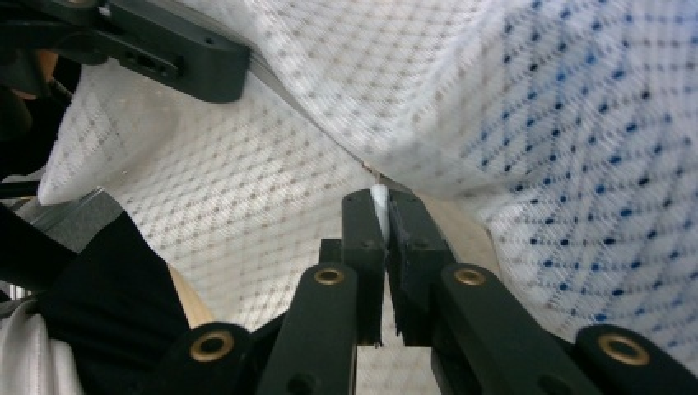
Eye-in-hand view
Operator: Point (114,17) — depth?
A. 71 millimeters B. 103 millimeters
Robot: B
Operator: What's the depth to point (56,280)?
A. 168 millimeters B. 316 millimeters C. 596 millimeters
Robot: B
Operator: how far apart point (494,278) and point (56,280)
A. 573 millimeters B. 1277 millimeters C. 384 millimeters D. 856 millimeters
Robot: C
Operator: What's the camera depth reading for point (494,278)?
A. 68 millimeters B. 21 millimeters C. 38 millimeters
Robot: A
Operator: Which is closer to the camera if you compare point (415,257) and point (206,140)?
A. point (415,257) B. point (206,140)
Robot: A
Operator: camera to point (367,195) distance pls
A. 47 millimeters B. 98 millimeters
Robot: B
Operator: What's the distance to point (160,33) from the camera position?
A. 210 millimeters B. 103 millimeters
Robot: B
